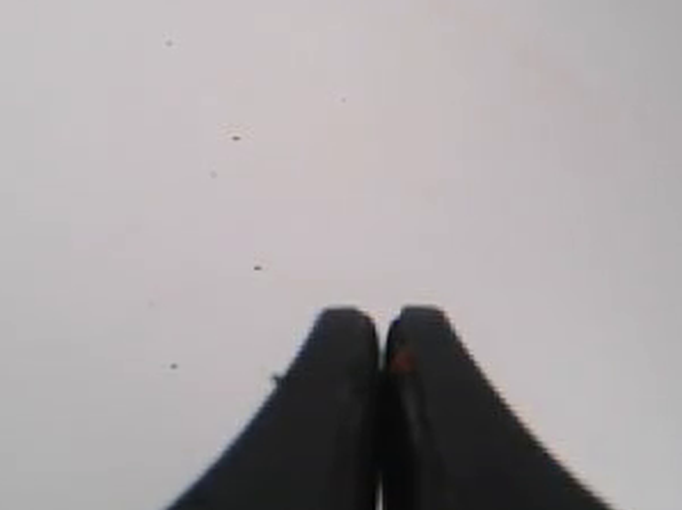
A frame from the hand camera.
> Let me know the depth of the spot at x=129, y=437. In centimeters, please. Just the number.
37.4
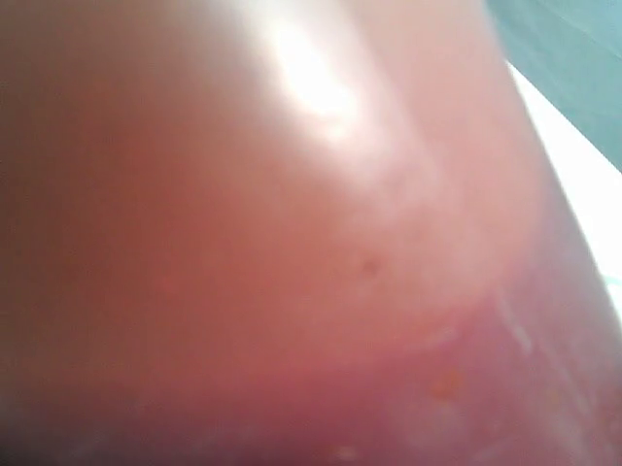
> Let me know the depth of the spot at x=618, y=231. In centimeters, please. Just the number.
42.8
